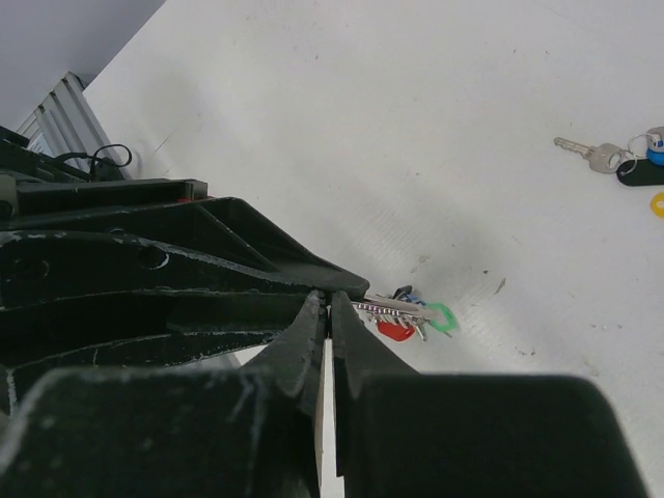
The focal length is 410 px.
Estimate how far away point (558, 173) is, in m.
0.334
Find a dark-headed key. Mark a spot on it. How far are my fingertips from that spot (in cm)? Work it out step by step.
Where the fingertips would meet: at (329, 299), depth ≈ 14.9 cm
Dark-headed key: at (635, 174), depth ≈ 31.0 cm
Ahead = object depth - fingertip depth = 31.0 - 14.9 = 16.1 cm
Right of the fingertips ≈ 23.6 cm
Down from the fingertips ≈ -7.7 cm
Straight-line distance = √(ahead² + right² + down²) = √(16.1² + 23.6² + (-7.7)²) = 29.6 cm
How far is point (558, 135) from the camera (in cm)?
34.1
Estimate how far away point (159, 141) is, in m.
0.522
